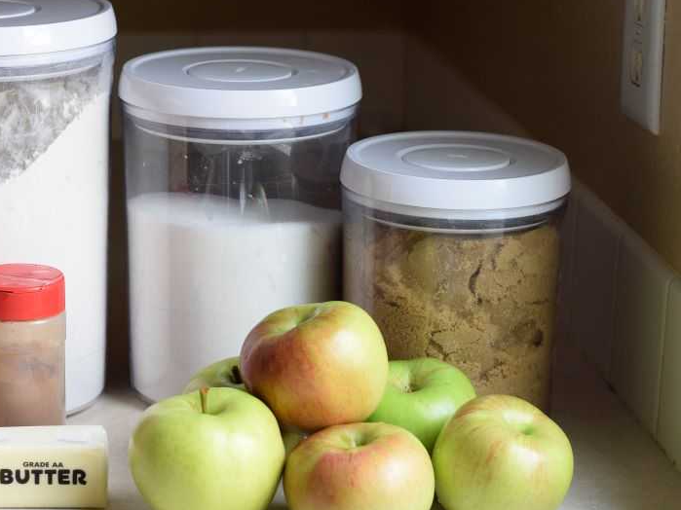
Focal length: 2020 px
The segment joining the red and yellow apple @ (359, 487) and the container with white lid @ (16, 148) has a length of 0.3 m.
